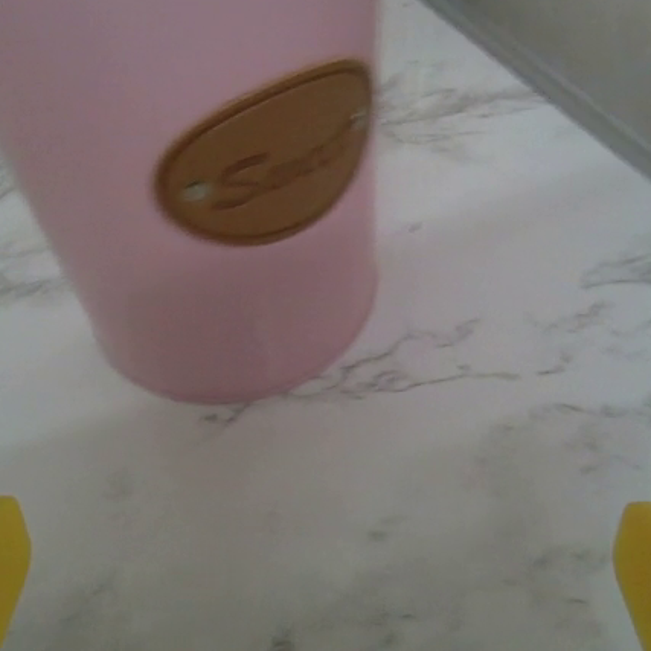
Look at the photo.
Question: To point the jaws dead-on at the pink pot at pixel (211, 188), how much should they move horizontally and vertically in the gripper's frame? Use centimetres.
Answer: Move the gripper 2.4 cm to the left and 4.0 cm up.

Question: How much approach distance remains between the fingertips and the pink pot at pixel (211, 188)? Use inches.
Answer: I'd say 2.2 in.

